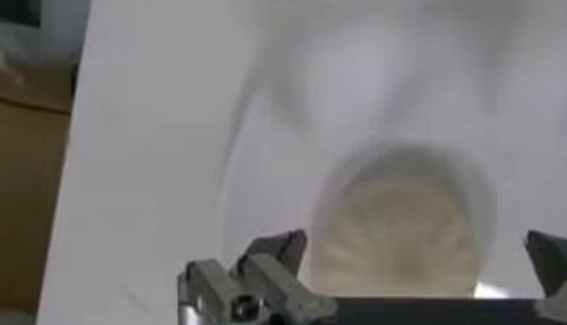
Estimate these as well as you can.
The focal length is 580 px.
<question>Farther one, point (258,176) or point (6,166)?</question>
<answer>point (6,166)</answer>
<question>I want to know how far the bun @ (399,217) is from the camera. A rough figure will do.</question>
<answer>289 mm</answer>
<question>How far back from the lens is point (409,77)? A rough figure will do.</question>
<answer>278 mm</answer>
<question>I'm wondering how far point (169,112) is from the bun @ (399,217). A rough figure will do.</question>
<answer>128 mm</answer>
